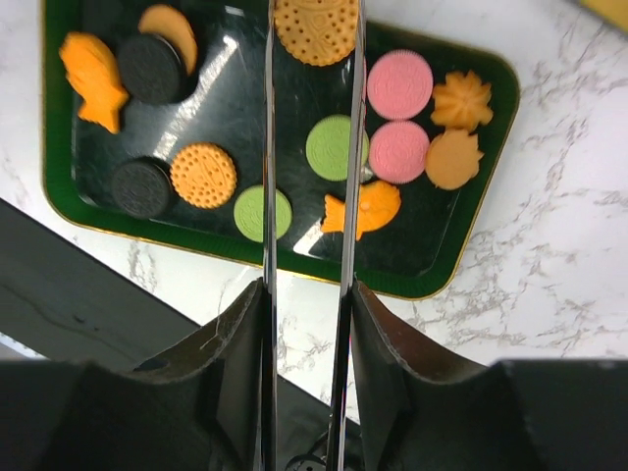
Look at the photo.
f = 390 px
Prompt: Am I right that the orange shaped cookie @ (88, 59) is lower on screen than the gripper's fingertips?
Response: No.

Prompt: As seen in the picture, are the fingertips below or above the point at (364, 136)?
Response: The fingertips appear below the point at (364, 136) in the picture.

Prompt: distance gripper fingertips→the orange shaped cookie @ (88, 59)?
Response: Around 225mm, I'd say.

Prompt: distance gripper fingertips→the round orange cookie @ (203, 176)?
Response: Around 166mm, I'd say.

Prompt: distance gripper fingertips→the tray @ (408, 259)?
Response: Around 180mm, I'd say.

